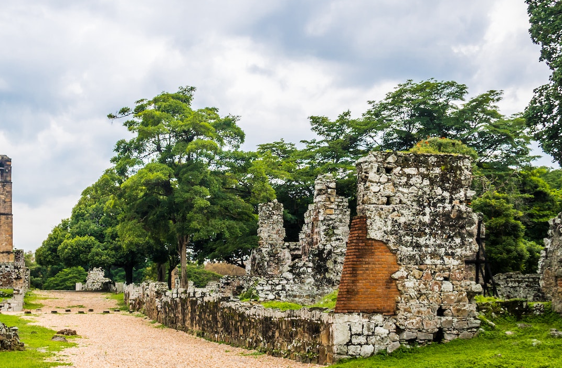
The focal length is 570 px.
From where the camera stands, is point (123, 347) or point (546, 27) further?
point (546, 27)

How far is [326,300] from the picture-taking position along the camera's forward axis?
60.6 ft

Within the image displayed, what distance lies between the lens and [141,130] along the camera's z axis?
98.2 ft

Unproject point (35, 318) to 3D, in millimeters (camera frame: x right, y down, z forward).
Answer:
(-10654, 5848, 24011)

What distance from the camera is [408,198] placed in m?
13.3

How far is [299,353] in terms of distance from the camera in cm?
1369

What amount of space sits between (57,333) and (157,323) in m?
7.39

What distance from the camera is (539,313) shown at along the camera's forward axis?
13893 mm

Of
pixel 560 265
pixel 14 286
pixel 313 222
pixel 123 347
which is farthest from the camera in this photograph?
pixel 14 286

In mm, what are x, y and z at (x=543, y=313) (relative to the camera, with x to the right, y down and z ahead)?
(5901, 2930, 13869)

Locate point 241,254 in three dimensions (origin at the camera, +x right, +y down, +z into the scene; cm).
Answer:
(-322, 554, 4490)

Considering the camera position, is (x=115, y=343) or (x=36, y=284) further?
(x=36, y=284)

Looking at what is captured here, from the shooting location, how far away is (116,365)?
43.0ft

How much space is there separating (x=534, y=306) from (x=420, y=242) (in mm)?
3256

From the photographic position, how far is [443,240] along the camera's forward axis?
43.6 feet

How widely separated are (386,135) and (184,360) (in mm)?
28576

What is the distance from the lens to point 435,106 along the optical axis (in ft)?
128

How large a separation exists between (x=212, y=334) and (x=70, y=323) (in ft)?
25.8

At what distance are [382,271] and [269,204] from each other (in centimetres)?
1312

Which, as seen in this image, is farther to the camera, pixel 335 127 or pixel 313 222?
pixel 335 127

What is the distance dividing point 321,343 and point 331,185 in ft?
32.9

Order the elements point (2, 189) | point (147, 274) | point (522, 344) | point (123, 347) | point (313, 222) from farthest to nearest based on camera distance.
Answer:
point (2, 189), point (147, 274), point (313, 222), point (123, 347), point (522, 344)

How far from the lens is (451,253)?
1327 cm
